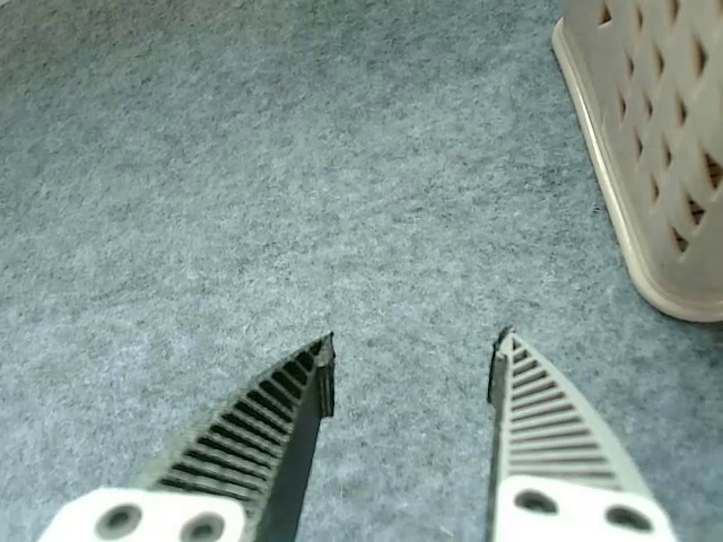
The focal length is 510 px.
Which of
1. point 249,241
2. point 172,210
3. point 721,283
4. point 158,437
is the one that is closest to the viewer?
point 721,283

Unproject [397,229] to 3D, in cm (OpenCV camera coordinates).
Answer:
(1.4, -1.6, 19.9)

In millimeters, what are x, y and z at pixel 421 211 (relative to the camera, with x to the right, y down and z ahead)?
(24, -23, 200)

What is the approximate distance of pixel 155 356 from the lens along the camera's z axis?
0.207m

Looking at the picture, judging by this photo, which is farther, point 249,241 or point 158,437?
point 249,241

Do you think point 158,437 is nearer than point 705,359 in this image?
No

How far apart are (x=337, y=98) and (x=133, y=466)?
177mm

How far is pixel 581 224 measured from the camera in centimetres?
17.8

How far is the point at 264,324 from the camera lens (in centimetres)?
19.8

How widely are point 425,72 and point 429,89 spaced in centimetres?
1.1

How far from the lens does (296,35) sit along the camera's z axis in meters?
0.270

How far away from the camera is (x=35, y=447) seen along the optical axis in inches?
8.04

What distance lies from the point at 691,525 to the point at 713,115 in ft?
0.344

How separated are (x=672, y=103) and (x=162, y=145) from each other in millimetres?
228

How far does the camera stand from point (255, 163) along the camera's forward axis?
0.779ft

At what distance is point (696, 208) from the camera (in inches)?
4.78

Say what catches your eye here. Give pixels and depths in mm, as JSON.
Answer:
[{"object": "basket", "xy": [655, 148], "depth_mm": 133}]

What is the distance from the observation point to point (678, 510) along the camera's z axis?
0.445 ft
